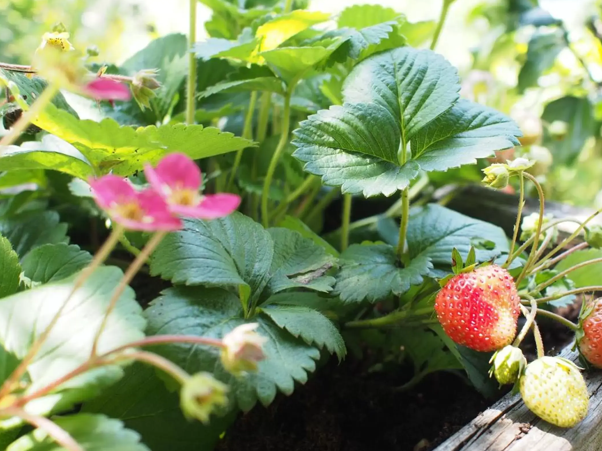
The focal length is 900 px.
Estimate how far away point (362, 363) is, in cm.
40.0
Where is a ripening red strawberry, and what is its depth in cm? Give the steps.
Location: (480, 308)
Endpoints: (464, 345), (497, 265)
Apparent size = sqrt((497 - 464)^2 + (345 - 265)^2) = 87 px
True size ≈ 2.9 cm
Depth = focal length * true size / apparent size = 900 * 2.9 / 87 = 30.0 cm
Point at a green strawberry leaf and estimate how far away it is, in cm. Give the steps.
Location: (398, 125)
Endpoints: (296, 147), (501, 114)
Apparent size = sqrt((501 - 296)^2 + (147 - 114)^2) = 208 px
True size ≈ 7.9 cm
Depth = focal length * true size / apparent size = 900 * 7.9 / 208 = 34.2 cm
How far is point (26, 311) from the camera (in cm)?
26.7
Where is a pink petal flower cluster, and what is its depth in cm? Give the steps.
Location: (160, 197)
Endpoints: (95, 199), (236, 195)
Apparent size = sqrt((236 - 95)^2 + (199 - 195)^2) = 141 px
True size ≈ 3.7 cm
Depth = focal length * true size / apparent size = 900 * 3.7 / 141 = 23.6 cm
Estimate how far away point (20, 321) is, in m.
0.266
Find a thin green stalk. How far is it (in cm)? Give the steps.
Location: (276, 156)
Endpoints: (263, 223), (294, 78)
Apparent size = sqrt((294 - 263)^2 + (223 - 78)^2) = 148 px
True size ≈ 6.2 cm
Depth = focal length * true size / apparent size = 900 * 6.2 / 148 = 37.7 cm
